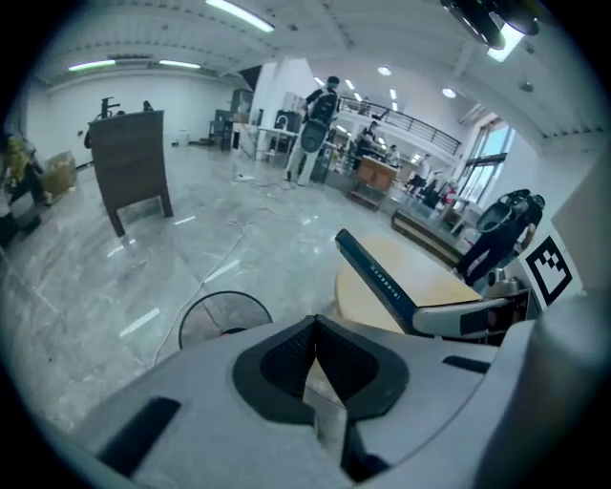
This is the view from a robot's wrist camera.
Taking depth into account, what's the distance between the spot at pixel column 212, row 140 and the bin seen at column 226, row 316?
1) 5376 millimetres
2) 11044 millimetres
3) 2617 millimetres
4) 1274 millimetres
1
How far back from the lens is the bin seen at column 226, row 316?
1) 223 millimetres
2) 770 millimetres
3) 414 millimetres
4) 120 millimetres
3
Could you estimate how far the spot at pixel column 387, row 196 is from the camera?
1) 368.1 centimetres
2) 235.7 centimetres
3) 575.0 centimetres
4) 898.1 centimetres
2
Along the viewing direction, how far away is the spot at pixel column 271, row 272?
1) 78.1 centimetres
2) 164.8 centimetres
1
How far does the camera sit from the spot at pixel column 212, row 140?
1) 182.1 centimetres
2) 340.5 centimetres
2
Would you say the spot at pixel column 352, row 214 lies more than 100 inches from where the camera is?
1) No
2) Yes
1
